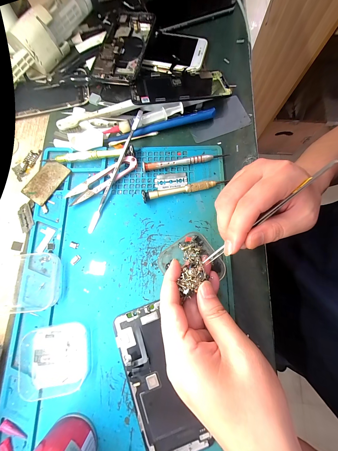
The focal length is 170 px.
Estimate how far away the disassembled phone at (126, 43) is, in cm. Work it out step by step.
Opposite edges: (136, 11), (110, 84)
Actual span across the line of sight ~ 11.6 cm
Span in the image = sqrt((136 - 110)**2 + (84 - 11)**2) = 77 px
Depth = focal length * actual span / span in the image = 170 * 11.6 / 77 = 25.6 cm
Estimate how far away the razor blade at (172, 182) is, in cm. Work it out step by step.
Opposite edges: (154, 182), (187, 178)
Actual span across the line of sight ~ 4.4 cm
Span in the image = sqrt((187 - 154)**2 + (182 - 178)**2) = 33 px
Depth = focal length * actual span / span in the image = 170 * 4.4 / 33 = 22.7 cm
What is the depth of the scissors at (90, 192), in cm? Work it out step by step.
Opposite edges: (69, 205), (137, 162)
Actual span across the line of sight ~ 10.6 cm
Span in the image = sqrt((137 - 69)**2 + (205 - 162)**2) = 80 px
Depth = focal length * actual span / span in the image = 170 * 10.6 / 80 = 22.5 cm
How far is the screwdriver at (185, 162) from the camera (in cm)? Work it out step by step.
Opposite edges: (142, 166), (229, 155)
Actual span across the line of sight ~ 11.6 cm
Span in the image = sqrt((229 - 142)**2 + (166 - 155)**2) = 88 px
Depth = focal length * actual span / span in the image = 170 * 11.6 / 88 = 22.4 cm
